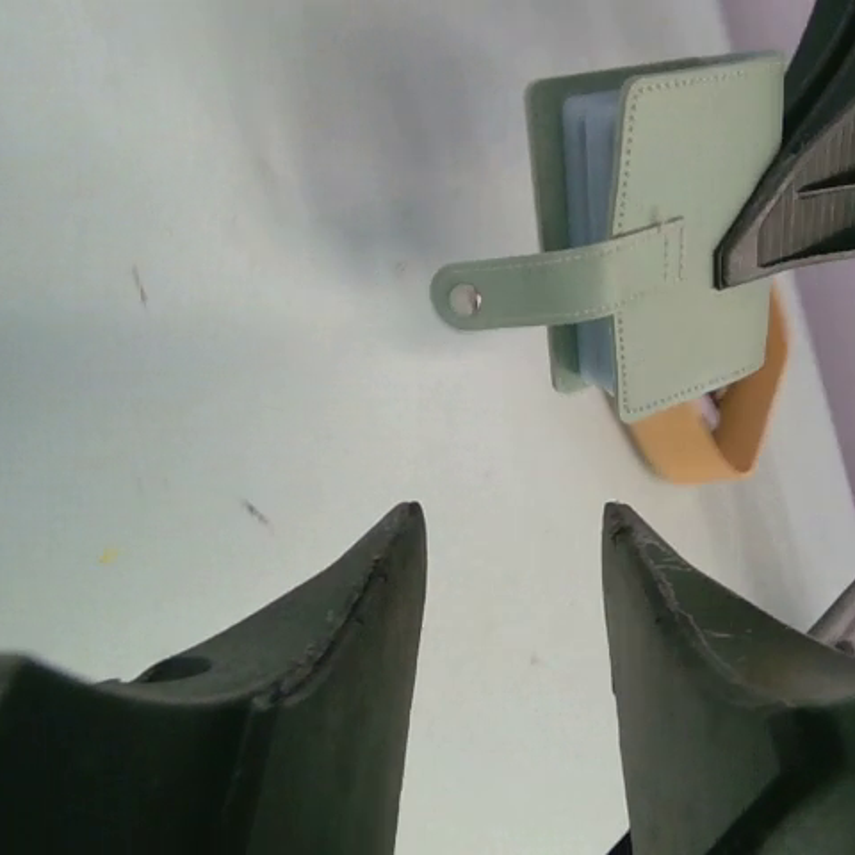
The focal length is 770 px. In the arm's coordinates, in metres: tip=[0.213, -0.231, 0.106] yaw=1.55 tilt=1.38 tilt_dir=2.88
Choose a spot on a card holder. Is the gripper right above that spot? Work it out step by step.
Card holder: pixel (702, 105)
Where the gripper would land: (224, 584)
Offset right in the image ≈ 0.050 m
Offset up in the image ≈ 0.127 m
Image right, in the arm's axes = (cos(yaw), sin(yaw)) = (cos(1.55), sin(1.55)) = (0.021, 1.000)
Image up, in the arm's axes = (-sin(yaw), cos(yaw)) = (-1.000, 0.021)
Move = offset right * image right + offset up * image up = 0.050 * (0.021, 1.000) + 0.127 * (-1.000, 0.021) = (-0.126, 0.053) m
New position = tip + move = (0.213, -0.231) + (-0.126, 0.053) = (0.087, -0.178) m
Distance to move = sqrt((-0.126)^2 + 0.053^2) = 0.137 m
Lined up (within 0.02 m)? 0.137 >= 0.02, so no
